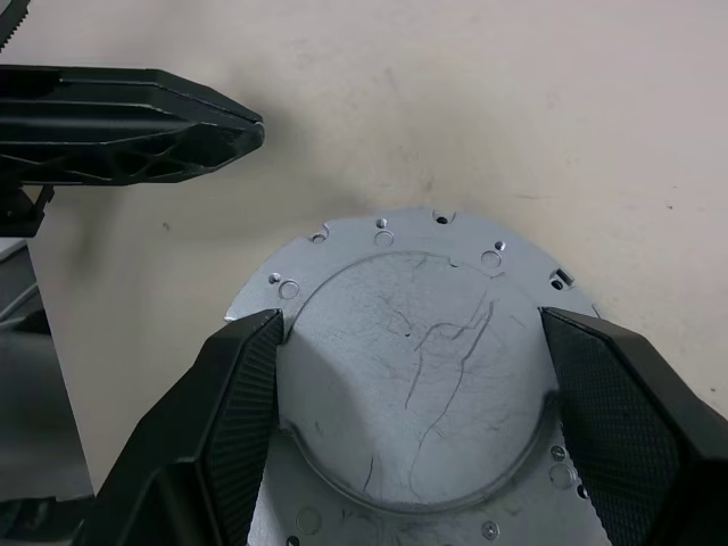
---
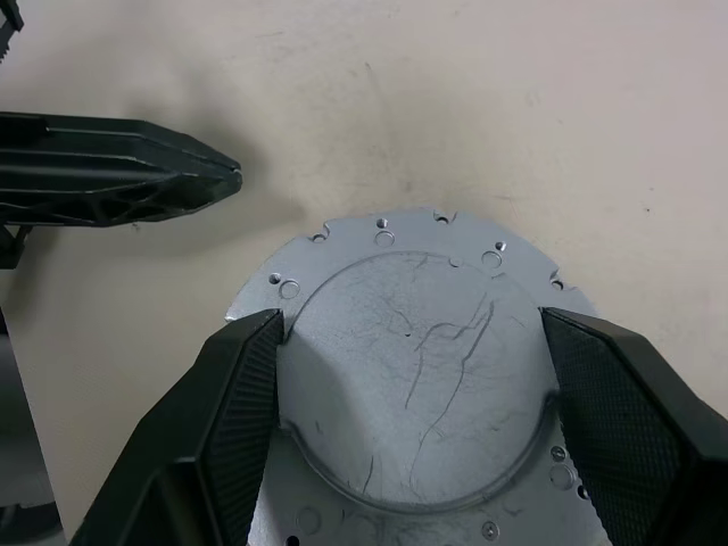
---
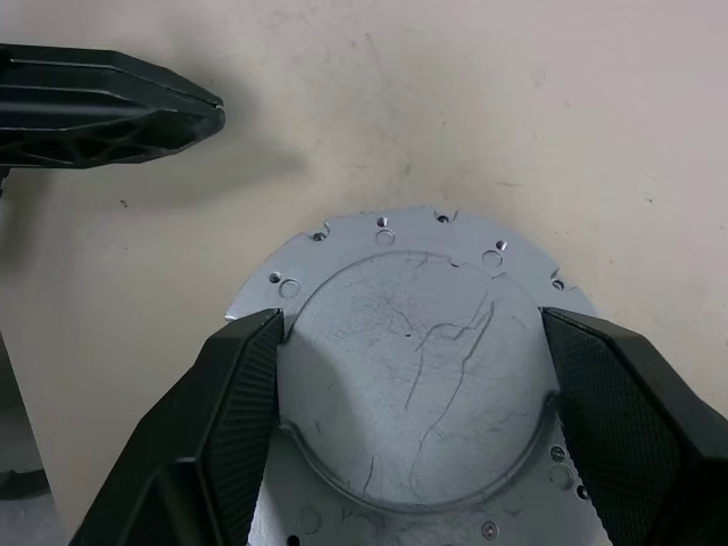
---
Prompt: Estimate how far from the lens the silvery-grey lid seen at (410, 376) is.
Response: The depth of the silvery-grey lid seen at (410, 376) is 8.8 cm.

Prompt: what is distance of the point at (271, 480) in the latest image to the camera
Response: The estimated depth of the point at (271, 480) in the latest image from the camera is 8.2 cm.

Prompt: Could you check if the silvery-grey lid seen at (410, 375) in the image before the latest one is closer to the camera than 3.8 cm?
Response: No.

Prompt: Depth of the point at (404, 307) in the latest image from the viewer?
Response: From where the picture was taken, the point at (404, 307) in the latest image is about 9.4 cm away.

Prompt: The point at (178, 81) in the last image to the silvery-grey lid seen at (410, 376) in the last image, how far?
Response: Straight-line distance, the point at (178, 81) in the last image to the silvery-grey lid seen at (410, 376) in the last image: 10.6 cm.

